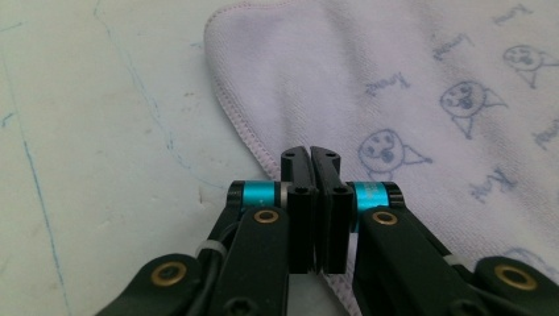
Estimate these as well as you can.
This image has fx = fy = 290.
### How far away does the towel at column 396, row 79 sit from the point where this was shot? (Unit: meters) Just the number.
0.14

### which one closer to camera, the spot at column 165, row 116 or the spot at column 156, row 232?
spot at column 156, row 232

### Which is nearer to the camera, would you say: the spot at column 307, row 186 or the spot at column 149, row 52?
spot at column 307, row 186

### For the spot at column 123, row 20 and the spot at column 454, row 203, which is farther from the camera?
spot at column 123, row 20

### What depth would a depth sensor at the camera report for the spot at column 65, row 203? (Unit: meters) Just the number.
0.11

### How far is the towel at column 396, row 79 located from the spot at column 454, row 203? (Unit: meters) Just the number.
0.07

